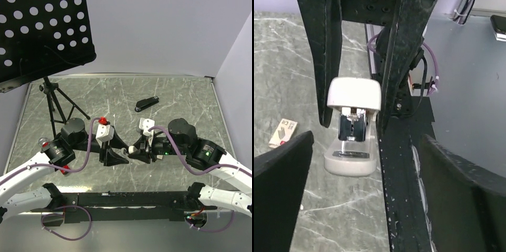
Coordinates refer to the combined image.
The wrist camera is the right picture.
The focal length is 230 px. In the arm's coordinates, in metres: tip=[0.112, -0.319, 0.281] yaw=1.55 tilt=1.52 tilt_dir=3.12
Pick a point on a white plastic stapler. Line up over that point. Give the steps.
White plastic stapler: at (352, 128)
Spot straight below the gripper: (365, 139)
Gap right in the picture ≈ -0.008 m
Gap up in the picture ≈ -0.008 m, ignoring height (the point only appears above the landing spot because of the viewpoint)
Picture right, in the arm's axes = (cos(yaw), sin(yaw)) = (cos(1.55), sin(1.55)) = (0.021, 1.000)
Picture up, in the arm's axes = (-sin(yaw), cos(yaw)) = (-1.000, 0.021)
Move = gap right × picture right + gap up × picture up = -0.008 × (0.021, 1.000) + (-0.008) × (-1.000, 0.021) = (0.008, -0.008) m
Goal = tip + move = (0.112, -0.319) + (0.008, -0.008) = (0.120, -0.327) m
Length of the move = √(0.008² + (-0.008)²) = 0.011 m
Lined up to begin with (within 0.02 m)? 0.011 < 0.02, so yes
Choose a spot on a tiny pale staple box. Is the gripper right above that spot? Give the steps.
Tiny pale staple box: at (283, 133)
Spot straight below the gripper: (365, 139)
Gap right in the picture ≈ -0.134 m
Gap up in the picture ≈ 0.139 m
Picture right, in the arm's axes = (cos(yaw), sin(yaw)) = (cos(1.55), sin(1.55)) = (0.021, 1.000)
Picture up, in the arm's axes = (-sin(yaw), cos(yaw)) = (-1.000, 0.021)
Move = gap right × picture right + gap up × picture up = -0.134 × (0.021, 1.000) + 0.139 × (-1.000, 0.021) = (-0.142, -0.131) m
Goal = tip + move = (0.112, -0.319) + (-0.142, -0.131) = (-0.030, -0.450) m
Length of the move = √((-0.142)² + (-0.131)²) = 0.193 m
Lined up (within 0.02 m)? 0.193 ≥ 0.02, so no
